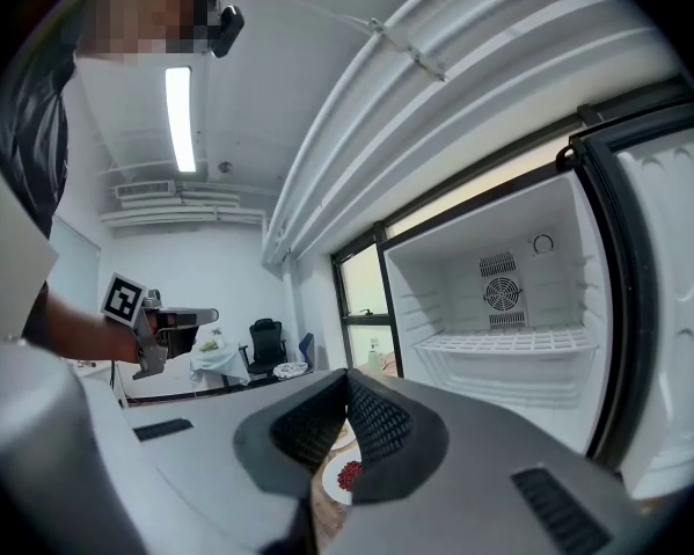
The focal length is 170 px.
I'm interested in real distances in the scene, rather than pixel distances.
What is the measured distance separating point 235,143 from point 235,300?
6.849ft

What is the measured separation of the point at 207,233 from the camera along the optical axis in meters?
2.29

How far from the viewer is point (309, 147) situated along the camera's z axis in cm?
87.5

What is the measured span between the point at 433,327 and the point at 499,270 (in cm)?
22.8

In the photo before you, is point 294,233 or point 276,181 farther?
point 276,181

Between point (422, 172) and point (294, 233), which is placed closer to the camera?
point (422, 172)

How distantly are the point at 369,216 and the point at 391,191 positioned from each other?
34.4 centimetres

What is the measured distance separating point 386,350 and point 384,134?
169.8 centimetres

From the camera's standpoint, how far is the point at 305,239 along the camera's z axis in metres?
2.10

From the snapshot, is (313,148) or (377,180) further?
(377,180)

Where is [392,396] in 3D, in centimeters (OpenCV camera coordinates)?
(2.1, 5.5, 7.0)

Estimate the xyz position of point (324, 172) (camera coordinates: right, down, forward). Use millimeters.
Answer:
(-153, -729, 1109)

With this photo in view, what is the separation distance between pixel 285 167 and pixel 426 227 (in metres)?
2.54

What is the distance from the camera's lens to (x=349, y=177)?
4.060 ft

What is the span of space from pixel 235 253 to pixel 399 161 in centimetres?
257.5

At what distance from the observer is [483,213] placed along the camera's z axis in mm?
229

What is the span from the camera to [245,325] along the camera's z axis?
7.688 feet

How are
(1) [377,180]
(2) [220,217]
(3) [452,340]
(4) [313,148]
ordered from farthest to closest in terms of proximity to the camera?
(2) [220,217]
(1) [377,180]
(4) [313,148]
(3) [452,340]

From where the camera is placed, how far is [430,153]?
2.629 feet

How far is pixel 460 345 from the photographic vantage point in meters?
0.31

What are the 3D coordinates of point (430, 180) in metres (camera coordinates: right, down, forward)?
(0.537, -0.636, 0.995)

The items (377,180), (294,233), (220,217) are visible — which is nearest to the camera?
(377,180)

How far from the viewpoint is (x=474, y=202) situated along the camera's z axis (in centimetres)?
22.9
